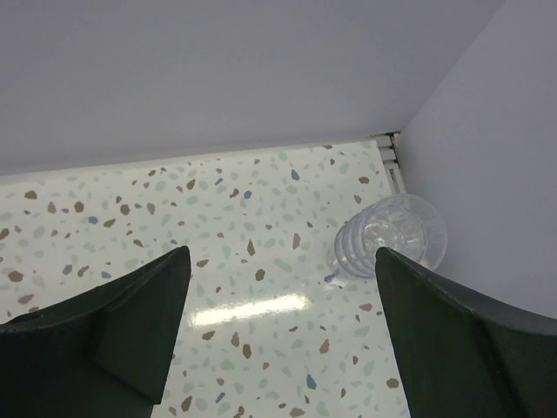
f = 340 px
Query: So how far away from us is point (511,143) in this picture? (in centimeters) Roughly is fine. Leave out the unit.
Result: 42
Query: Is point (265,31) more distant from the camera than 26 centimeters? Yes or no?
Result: yes
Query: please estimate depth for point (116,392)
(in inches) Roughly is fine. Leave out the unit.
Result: 3
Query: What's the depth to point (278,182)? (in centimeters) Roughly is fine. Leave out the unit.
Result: 59
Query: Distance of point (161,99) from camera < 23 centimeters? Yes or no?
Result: no
